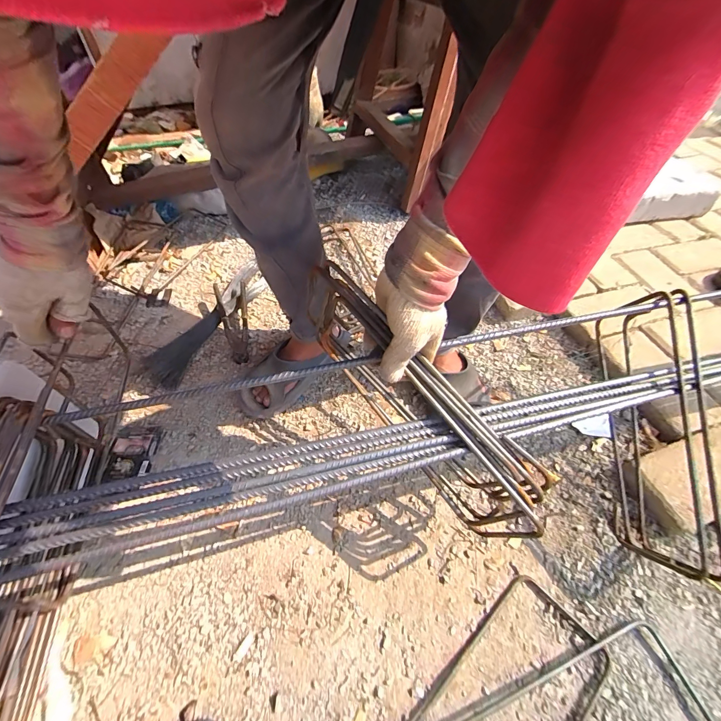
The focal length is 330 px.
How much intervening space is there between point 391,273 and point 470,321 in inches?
9.14

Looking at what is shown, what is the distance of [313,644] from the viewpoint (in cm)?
40.1

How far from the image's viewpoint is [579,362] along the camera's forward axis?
0.630 metres

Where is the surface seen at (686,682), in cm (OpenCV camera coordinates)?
(36.0, 35.4, 36.3)

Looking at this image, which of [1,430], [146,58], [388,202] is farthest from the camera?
[388,202]

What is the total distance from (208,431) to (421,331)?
0.448m

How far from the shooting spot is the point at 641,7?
0.310 feet

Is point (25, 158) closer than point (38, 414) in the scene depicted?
Yes

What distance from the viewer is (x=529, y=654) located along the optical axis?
385mm

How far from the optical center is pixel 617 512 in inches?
18.45

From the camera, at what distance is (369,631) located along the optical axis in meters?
0.407

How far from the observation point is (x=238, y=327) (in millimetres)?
757

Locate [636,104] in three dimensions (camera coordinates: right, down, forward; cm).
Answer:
(8.3, -7.7, 10.2)

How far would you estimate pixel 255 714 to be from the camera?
0.362 meters

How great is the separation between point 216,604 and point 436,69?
1.047 m

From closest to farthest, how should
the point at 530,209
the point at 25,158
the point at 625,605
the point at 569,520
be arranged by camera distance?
the point at 530,209 < the point at 25,158 < the point at 625,605 < the point at 569,520

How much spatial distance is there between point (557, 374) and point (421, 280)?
1.543ft

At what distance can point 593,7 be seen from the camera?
0.111 m

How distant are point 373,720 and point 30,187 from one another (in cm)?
62.7

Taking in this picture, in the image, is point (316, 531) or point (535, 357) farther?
point (535, 357)

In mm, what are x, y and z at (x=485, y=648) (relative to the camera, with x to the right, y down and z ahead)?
(149, 342, 392)

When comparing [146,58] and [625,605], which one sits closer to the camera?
[625,605]

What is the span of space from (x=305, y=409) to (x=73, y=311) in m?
0.356
